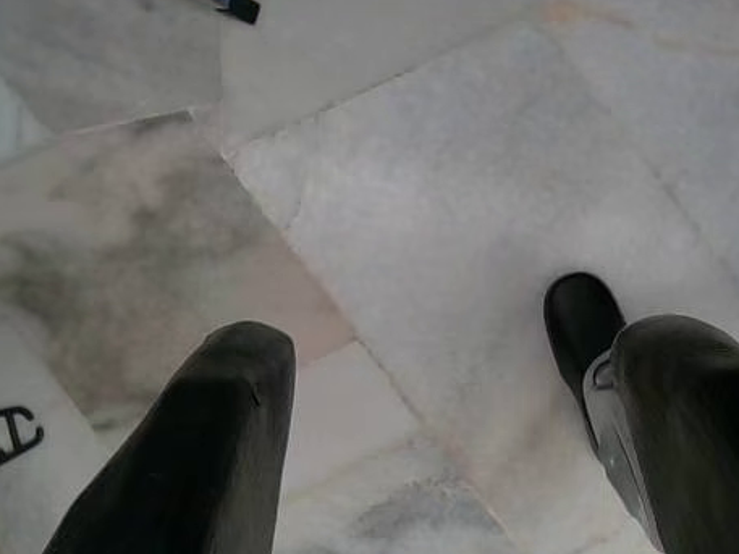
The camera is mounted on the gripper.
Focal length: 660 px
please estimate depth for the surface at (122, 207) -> 69.9 centimeters
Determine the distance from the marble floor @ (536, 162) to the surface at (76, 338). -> 51.2 centimeters
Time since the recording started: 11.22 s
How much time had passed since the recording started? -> 11.22 s had passed since the recording started.
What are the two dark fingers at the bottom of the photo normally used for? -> They are normally used for gripping and picking up objects.
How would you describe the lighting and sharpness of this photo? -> The lighting is rather dim and the image is a little soft.
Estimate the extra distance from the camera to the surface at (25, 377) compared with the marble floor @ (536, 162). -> 12.1 centimeters
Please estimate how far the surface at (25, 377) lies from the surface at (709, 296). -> 71.3 centimeters
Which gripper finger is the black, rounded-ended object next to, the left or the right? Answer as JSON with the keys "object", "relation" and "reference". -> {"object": "black rounded-ended object", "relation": "next to", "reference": "right gripper finger"}
